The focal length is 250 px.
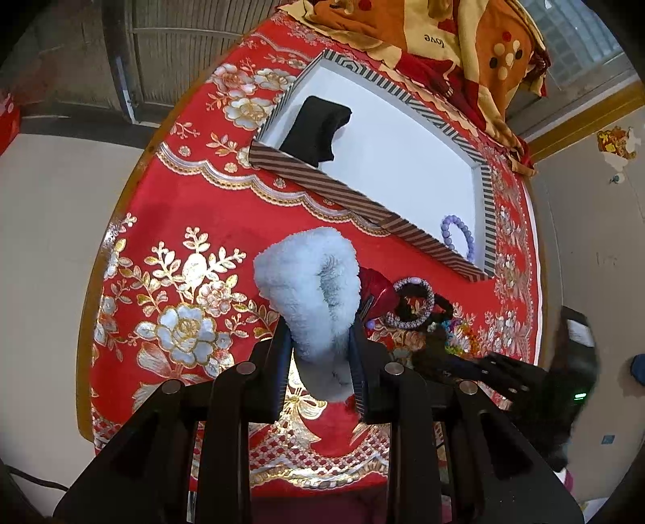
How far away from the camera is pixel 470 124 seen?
17.02 inches

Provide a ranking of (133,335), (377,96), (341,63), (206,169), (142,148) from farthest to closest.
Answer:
(142,148) → (377,96) → (341,63) → (206,169) → (133,335)

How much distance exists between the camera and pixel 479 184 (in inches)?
13.66

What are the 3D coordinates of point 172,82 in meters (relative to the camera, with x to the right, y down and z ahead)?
(-0.631, -0.778, 0.711)

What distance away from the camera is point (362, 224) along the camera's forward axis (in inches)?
9.99

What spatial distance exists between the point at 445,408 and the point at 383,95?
0.396 metres

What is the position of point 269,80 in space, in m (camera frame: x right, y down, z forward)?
(-0.064, -0.236, 0.252)

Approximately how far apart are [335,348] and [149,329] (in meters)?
0.156

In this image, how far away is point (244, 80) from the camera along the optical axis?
23.5 centimetres

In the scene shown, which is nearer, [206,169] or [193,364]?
[193,364]

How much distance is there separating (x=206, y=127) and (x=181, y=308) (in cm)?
17.8

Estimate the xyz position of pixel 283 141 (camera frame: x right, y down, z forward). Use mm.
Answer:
(-34, -117, 217)

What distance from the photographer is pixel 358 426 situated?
0.209 meters

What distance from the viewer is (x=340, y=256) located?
105mm

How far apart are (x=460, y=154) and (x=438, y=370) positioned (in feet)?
1.181

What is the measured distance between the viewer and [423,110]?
12.15 inches

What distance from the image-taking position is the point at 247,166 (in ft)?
0.720

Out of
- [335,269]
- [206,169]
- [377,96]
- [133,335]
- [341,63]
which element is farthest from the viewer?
[377,96]

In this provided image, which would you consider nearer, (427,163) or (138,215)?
(138,215)

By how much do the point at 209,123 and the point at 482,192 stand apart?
1.336 feet

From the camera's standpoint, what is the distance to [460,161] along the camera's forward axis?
35.8 cm

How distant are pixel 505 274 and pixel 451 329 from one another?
206mm

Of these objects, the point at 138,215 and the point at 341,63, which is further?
the point at 341,63
